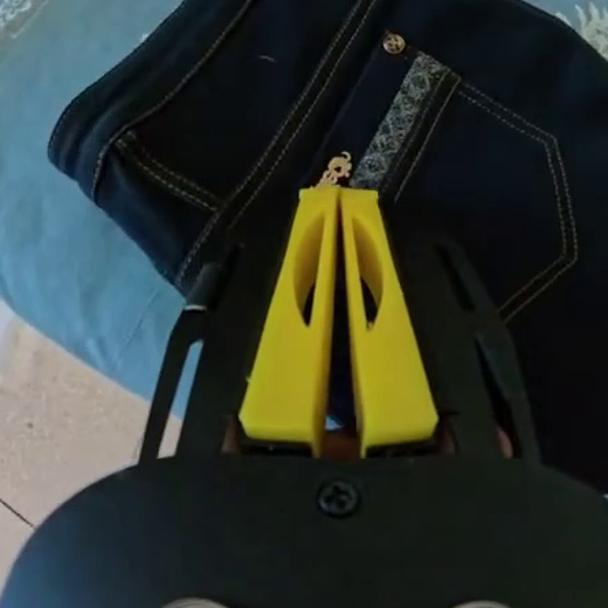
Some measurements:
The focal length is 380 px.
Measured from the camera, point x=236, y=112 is 0.229 m away.
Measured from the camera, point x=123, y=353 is 0.277 m away.
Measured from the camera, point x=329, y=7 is 0.221 m away.
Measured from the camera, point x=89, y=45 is 0.266 m away.
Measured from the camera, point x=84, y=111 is 0.216 m away.
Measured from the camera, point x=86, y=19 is 0.265 m away.
